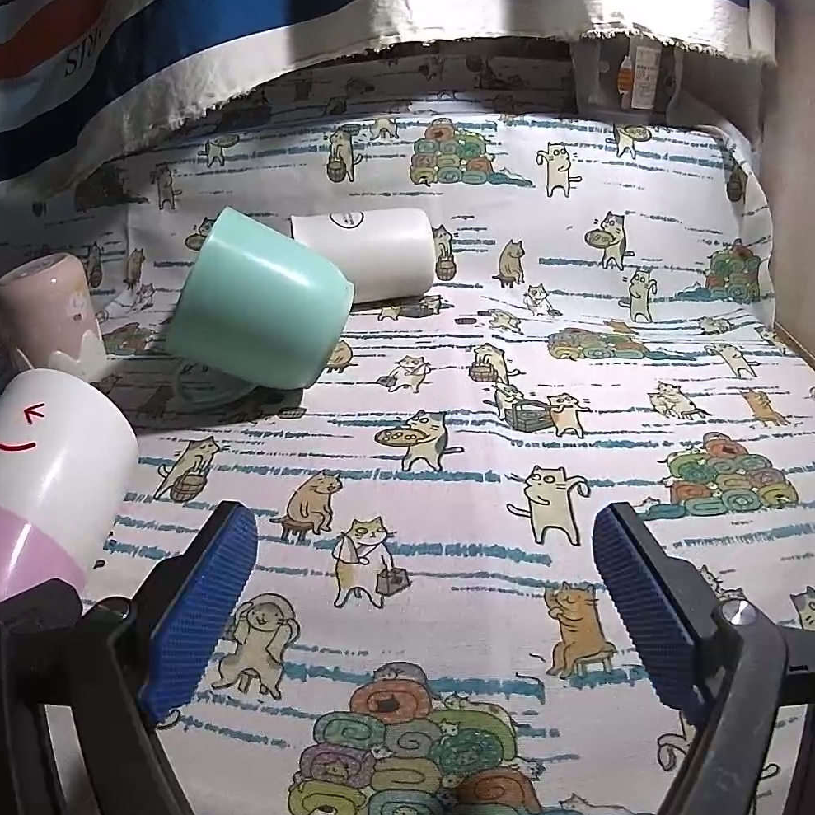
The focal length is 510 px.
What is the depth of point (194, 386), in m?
0.316
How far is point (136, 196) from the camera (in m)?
0.458
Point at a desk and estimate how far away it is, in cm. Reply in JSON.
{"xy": [508, 474], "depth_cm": 23.7}
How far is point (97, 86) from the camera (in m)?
0.324
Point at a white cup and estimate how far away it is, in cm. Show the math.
Pixel: (367, 250)
Edge pixels: (361, 212), (368, 303)
Span in the image = sqrt((368 - 361)**2 + (303 - 212)**2) = 91 px
True span ~ 7.4 cm
Depth = focal length * true span / span in the image = 510 * 7.4 / 91 = 41.5 cm
